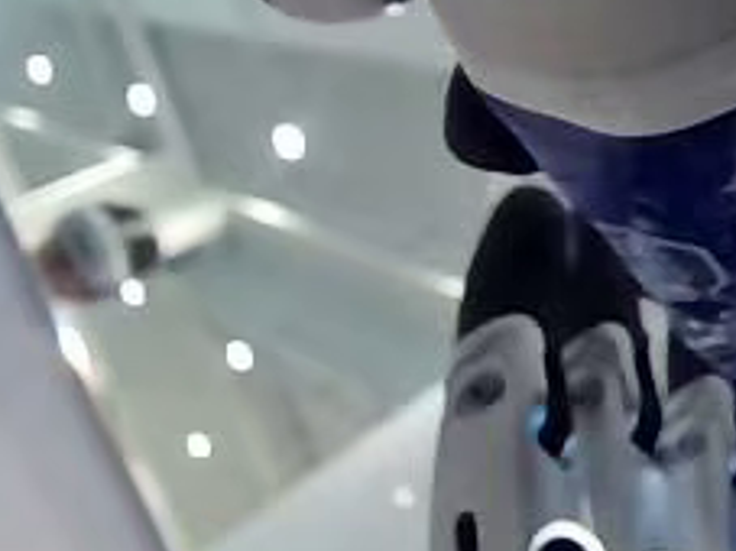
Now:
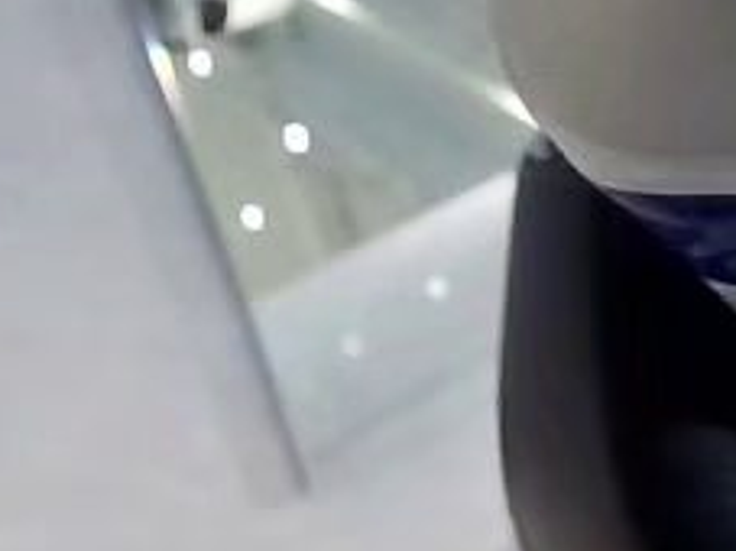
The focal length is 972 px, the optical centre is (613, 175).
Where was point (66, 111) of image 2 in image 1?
out of view
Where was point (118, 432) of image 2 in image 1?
out of view
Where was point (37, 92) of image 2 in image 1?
out of view
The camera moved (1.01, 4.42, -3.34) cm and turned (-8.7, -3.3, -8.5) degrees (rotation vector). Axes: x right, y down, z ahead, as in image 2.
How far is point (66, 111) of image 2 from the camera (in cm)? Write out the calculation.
Same point in image 1: out of view, so can't triangulate
Estimated depth ≈ 54.5 cm
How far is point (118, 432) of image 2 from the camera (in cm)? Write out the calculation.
Same point in image 1: out of view, so can't triangulate
Estimated depth ≈ 63.7 cm
